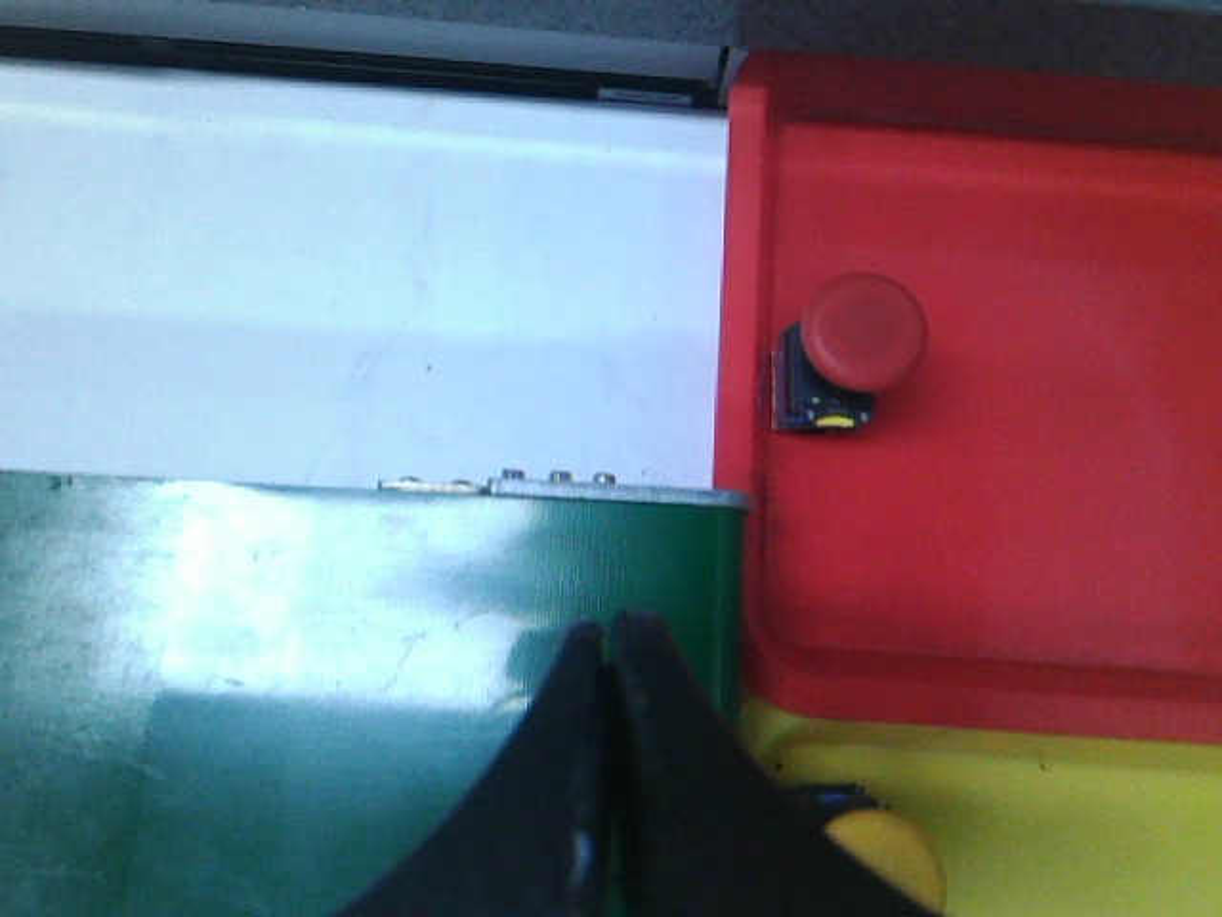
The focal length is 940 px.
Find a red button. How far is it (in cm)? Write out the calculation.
Pixel: (863, 323)
Opposite edges: (802, 333), (927, 333)
Size in pixels = 927 − 802 = 125 px
Physical size ≈ 3.7 cm
Depth = focal length × physical size ÷ size in pixels = 940 × 3.7 ÷ 125 = 27.8 cm
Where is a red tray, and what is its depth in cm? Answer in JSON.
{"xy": [995, 558], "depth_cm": 34.3}
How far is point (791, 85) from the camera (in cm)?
36.3
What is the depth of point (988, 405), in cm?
35.8
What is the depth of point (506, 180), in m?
0.381
